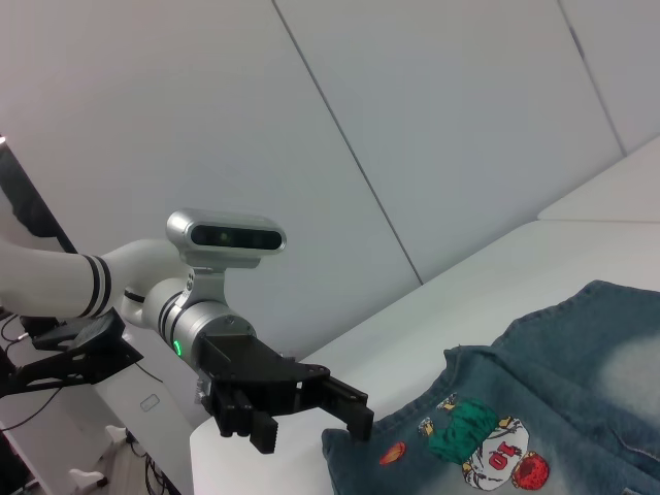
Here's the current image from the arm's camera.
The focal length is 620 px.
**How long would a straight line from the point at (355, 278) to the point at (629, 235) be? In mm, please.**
383

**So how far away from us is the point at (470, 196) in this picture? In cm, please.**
96.2

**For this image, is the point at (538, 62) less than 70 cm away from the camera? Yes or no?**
no

